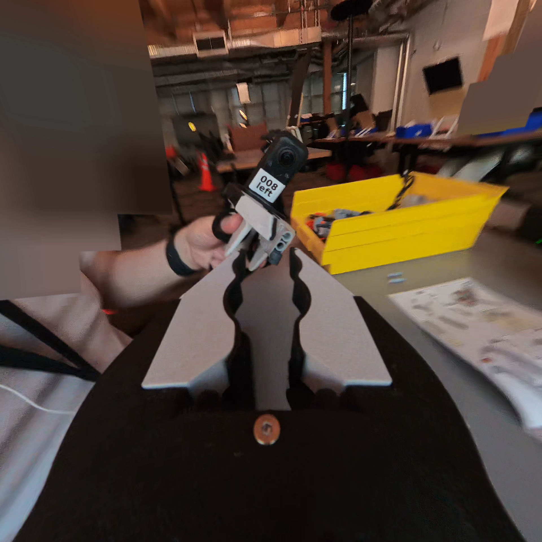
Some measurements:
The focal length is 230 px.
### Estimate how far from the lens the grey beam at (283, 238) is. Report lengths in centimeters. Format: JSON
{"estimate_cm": 18.2}

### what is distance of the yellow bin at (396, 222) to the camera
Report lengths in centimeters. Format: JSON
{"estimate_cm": 34.6}

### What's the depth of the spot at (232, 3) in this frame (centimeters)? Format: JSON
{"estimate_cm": 472.1}

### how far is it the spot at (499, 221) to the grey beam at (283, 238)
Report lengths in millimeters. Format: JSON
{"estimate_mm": 572}

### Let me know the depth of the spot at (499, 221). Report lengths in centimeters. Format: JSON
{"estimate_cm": 48.6}

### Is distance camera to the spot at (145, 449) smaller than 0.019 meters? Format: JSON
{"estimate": false}

